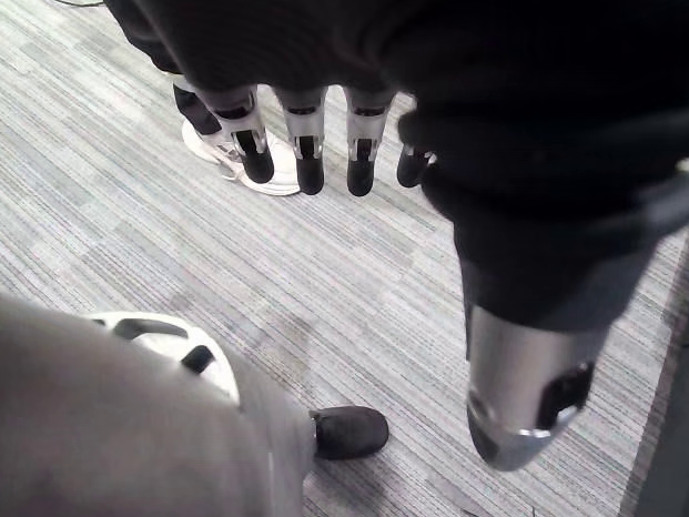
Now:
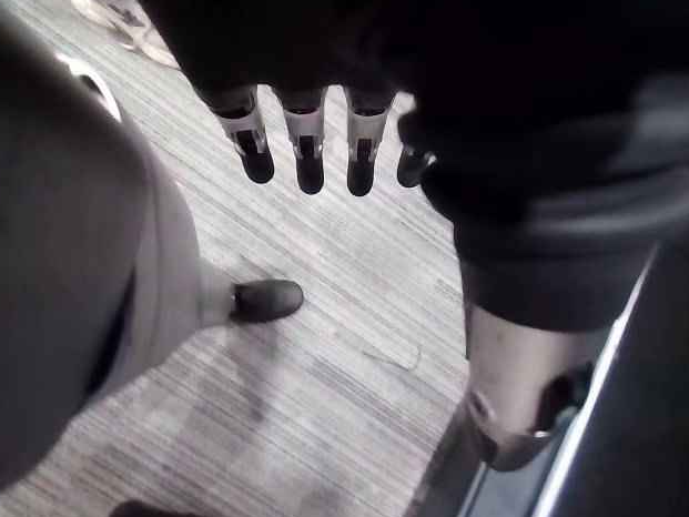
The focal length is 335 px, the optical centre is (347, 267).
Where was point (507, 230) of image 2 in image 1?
on the gripper
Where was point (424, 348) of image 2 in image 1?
[539, 507]
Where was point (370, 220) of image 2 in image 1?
[457, 338]
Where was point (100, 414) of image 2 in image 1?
out of view
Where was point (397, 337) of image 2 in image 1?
[504, 490]
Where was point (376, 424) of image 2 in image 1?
out of view
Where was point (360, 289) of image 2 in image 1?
[452, 422]
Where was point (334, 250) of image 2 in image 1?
[420, 373]
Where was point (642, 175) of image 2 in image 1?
on the gripper
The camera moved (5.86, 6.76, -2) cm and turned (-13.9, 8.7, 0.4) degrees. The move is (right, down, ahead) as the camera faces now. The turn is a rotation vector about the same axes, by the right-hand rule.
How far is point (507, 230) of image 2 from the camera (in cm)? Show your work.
In image 1: it moves with the camera, so can't triangulate
Depth: about 6.5 cm
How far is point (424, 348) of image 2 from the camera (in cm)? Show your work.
In image 1: (539, 507)
Lens distortion: small
Without the rotation = (539, 507) rotated by (13.9, -8.7, -0.4) degrees = (459, 389)
Shift in y = 389 - 348 = 41 px
Pixels from centre = 389 - 267 = 122 px
Depth = (focal length * move down - pixels from centre * move ahead) / shift = (335 * 6.76 - 122 * (-2)) / 41 = (2264.6 - (-244)) / 41 = 2508.6 / 41 = 61.2 cm
